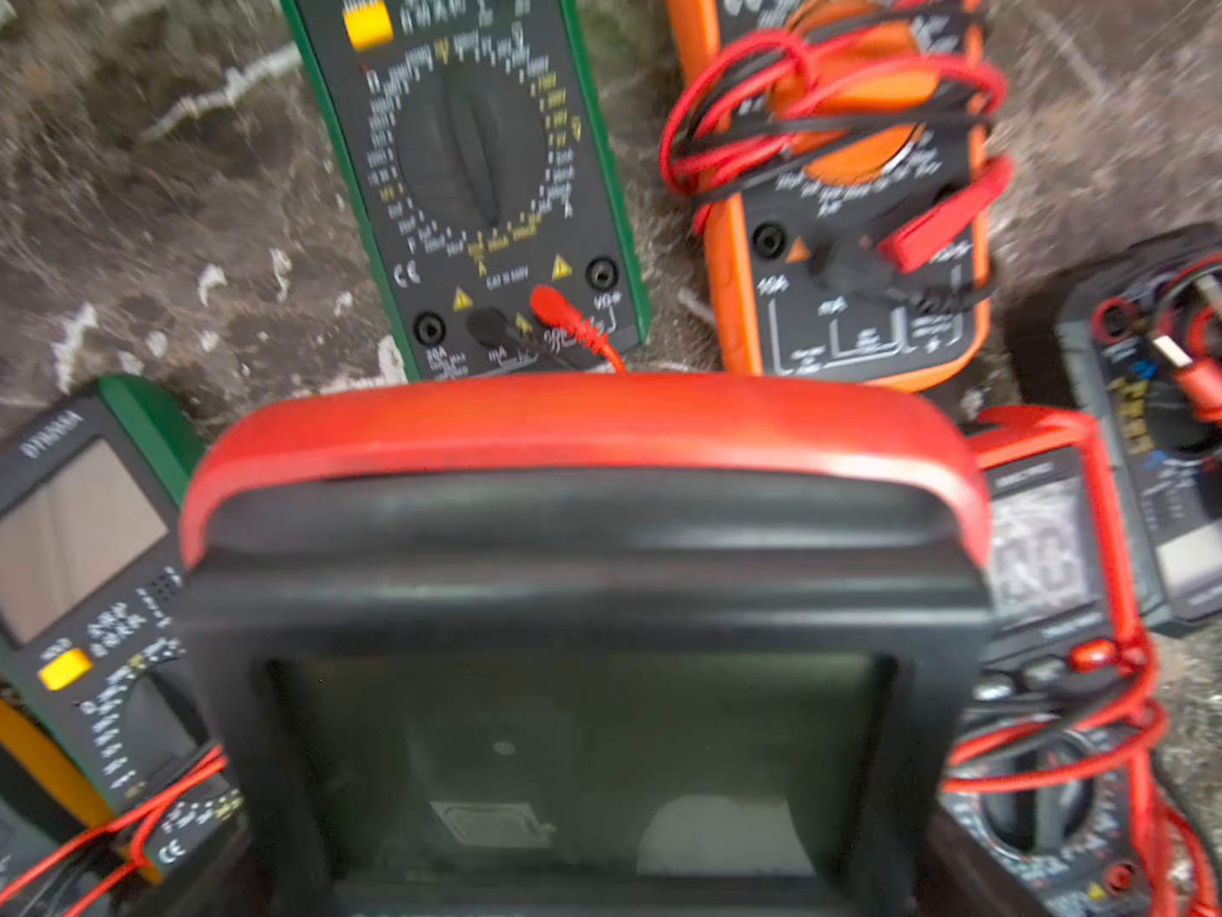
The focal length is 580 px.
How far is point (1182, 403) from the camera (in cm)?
18.1
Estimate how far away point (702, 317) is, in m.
0.204
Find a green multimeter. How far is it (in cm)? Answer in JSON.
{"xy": [445, 50], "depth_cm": 16.7}
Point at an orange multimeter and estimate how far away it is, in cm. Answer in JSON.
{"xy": [823, 146], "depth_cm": 15.3}
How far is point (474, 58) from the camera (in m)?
0.167
